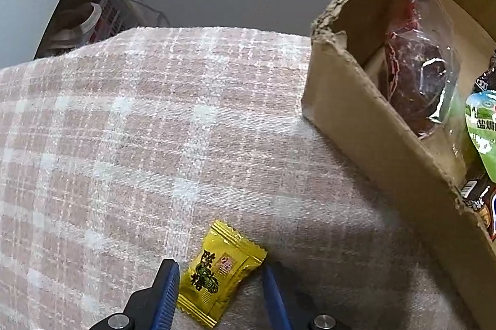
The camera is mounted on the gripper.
Q1. From this vantage point, how far off is the small yellow snack packet? Roughly is fine.
A1. 12 centimeters

Q2. The small yellow snack packet: how wide? Roughly is fine.
A2. 2 centimeters

